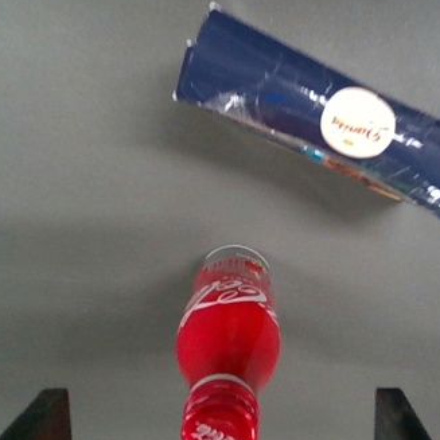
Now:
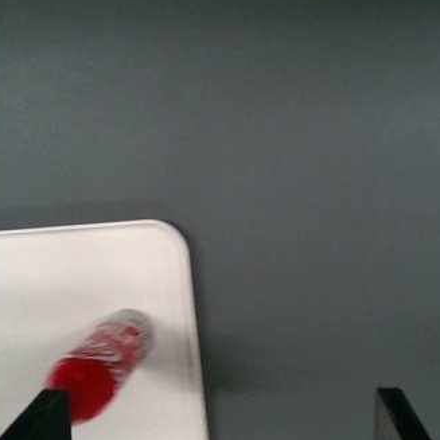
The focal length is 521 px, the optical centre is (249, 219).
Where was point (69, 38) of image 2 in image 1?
out of view
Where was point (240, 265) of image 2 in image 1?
out of view
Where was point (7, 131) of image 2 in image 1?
out of view
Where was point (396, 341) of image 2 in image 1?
out of view
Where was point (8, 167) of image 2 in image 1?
out of view
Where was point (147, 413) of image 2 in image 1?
out of view
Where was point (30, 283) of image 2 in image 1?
out of view
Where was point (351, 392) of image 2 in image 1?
out of view
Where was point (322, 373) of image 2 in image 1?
out of view
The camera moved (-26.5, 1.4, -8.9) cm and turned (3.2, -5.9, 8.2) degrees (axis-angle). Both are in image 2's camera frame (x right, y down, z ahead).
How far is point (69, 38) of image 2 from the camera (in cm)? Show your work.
Same point in image 1: out of view, so can't triangulate
Estimated depth ≈ 45.0 cm
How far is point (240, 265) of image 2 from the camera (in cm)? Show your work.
Same point in image 1: out of view, so can't triangulate
Estimated depth ≈ 46.6 cm
